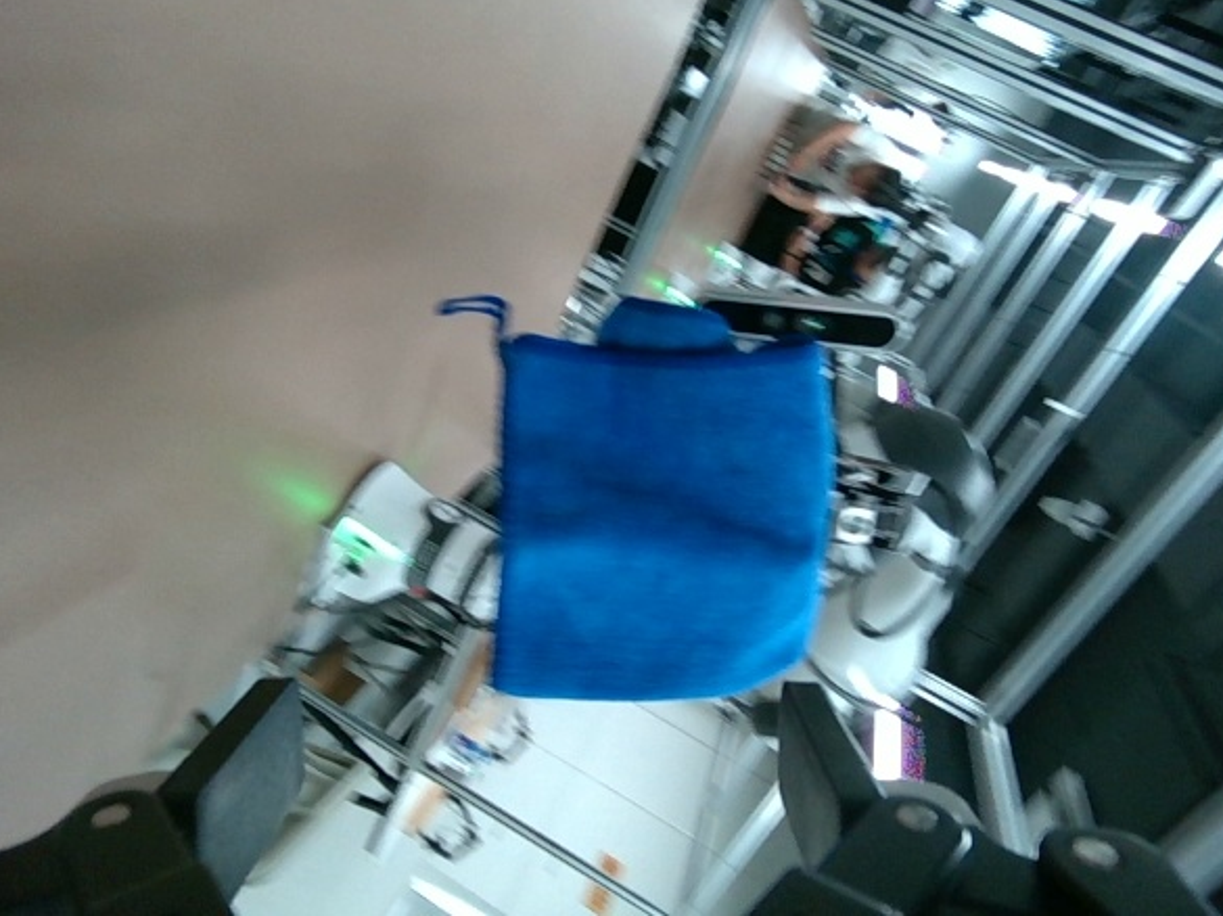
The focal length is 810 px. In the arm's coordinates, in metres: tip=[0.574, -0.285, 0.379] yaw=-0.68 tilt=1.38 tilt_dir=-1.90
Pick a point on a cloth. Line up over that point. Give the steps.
Cloth: pixel (665, 465)
Going straight down, the gripper lands: left of the image
Gap right in the image ~ 0.098 m
Gap up in the image ~ -0.138 m
Image right, in the arm's axes = (cos(yaw), sin(yaw)) = (cos(-0.68), sin(-0.68)) = (0.778, -0.629)
Image up, in the arm's axes = (-sin(yaw), cos(yaw)) = (0.629, 0.778)
Move = gap right * image right + gap up * image up = 0.098 * (0.778, -0.629) + (-0.138) * (0.629, 0.778) = (-0.011, -0.169) m
New position = tip + move = (0.574, -0.285) + (-0.011, -0.169) = (0.563, -0.454) m
Length of the move = sqrt((-0.011)**2 + (-0.169)**2) = 0.169 m
Lined up before moving (within 0.02 m)? 0.169 >= 0.02, so no
